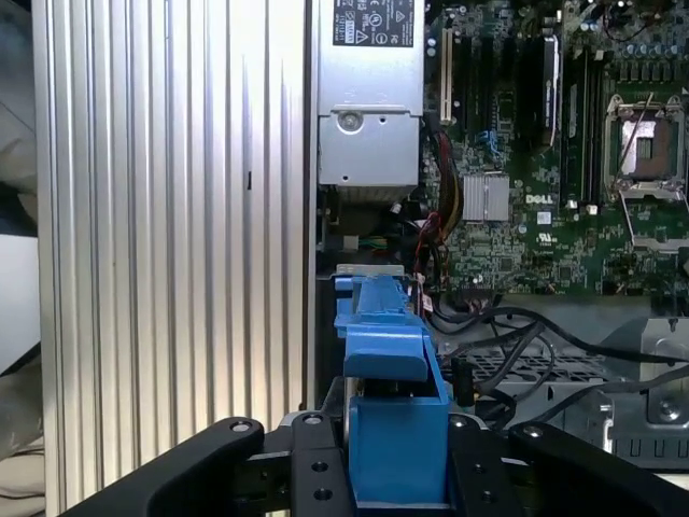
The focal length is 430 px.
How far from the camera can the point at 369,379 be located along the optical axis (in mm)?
110

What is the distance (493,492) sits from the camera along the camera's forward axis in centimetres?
8.7

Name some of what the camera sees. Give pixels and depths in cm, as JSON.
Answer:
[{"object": "carrier", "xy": [388, 357], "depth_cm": 10.4}]

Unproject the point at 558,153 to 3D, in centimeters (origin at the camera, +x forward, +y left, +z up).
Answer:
(40.5, -20.5, 10.6)

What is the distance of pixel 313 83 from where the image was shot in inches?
10.22

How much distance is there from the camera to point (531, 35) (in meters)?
0.371

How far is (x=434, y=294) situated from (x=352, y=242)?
130mm

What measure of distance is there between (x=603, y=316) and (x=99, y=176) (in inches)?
20.71

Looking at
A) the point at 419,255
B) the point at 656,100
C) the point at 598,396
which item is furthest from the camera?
the point at 656,100

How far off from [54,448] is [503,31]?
608 mm

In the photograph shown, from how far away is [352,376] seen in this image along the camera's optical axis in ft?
0.349

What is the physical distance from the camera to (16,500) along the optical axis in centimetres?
58.7

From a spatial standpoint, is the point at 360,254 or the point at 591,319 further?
the point at 591,319

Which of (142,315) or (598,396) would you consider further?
(142,315)

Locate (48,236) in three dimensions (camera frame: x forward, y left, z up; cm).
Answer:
(42.5, 29.7, 2.8)

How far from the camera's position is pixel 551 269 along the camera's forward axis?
412mm

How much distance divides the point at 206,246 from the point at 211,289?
0.044 meters

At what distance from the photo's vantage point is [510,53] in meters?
0.396
